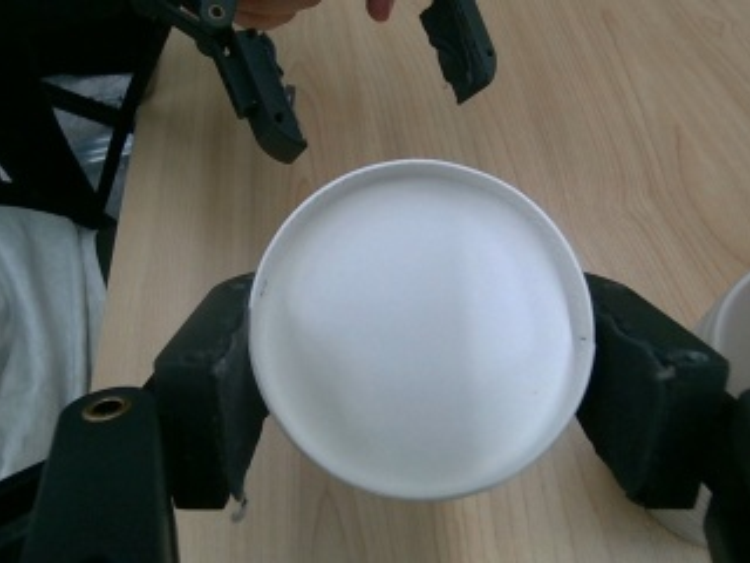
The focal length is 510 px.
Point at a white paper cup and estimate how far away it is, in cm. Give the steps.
Position in the image: (420, 308)
Edge pixels: (251, 329), (591, 329)
Apparent size = 591 − 251 = 340 px
Real size ≈ 5.4 cm
Depth = focal length × real size / apparent size = 510 × 5.4 / 340 = 8.1 cm
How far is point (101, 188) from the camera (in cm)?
43.6
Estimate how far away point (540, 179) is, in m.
0.295
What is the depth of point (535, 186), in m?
0.293
